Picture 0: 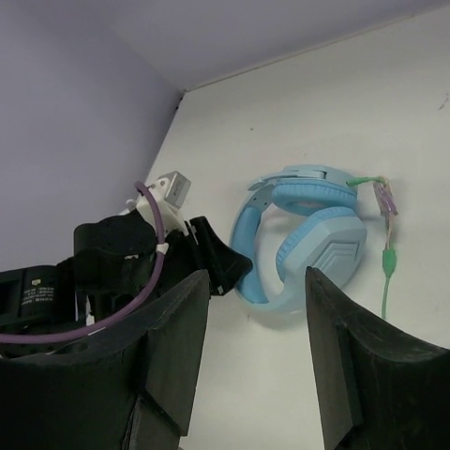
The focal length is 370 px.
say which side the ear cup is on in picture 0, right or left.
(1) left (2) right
(2)
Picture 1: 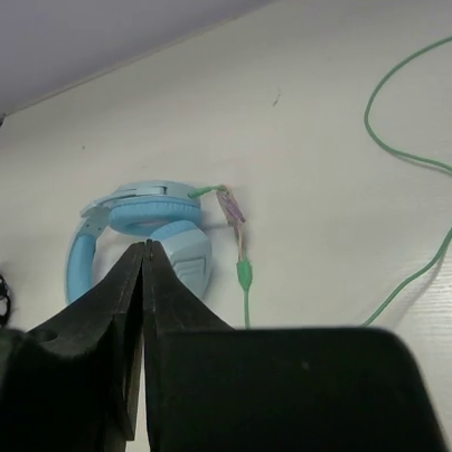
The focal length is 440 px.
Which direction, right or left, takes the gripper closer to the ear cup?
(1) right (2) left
(2)
